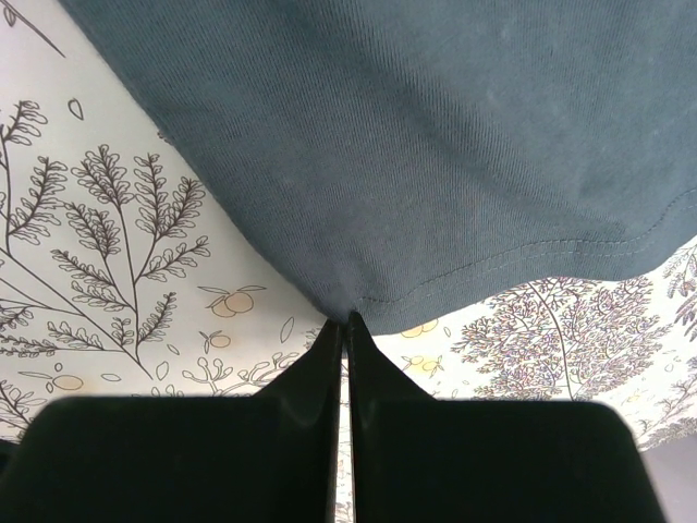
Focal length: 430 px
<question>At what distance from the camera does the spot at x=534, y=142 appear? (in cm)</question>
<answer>11.1 centimetres</answer>
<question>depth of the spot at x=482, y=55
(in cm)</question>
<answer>9.4 centimetres</answer>
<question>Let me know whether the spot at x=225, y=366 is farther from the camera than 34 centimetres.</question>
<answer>no</answer>
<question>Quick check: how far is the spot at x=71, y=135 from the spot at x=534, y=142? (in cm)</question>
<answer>11.0 centimetres</answer>
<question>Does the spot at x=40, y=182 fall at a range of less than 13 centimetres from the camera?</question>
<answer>yes</answer>
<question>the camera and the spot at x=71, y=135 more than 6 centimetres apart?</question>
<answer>yes</answer>
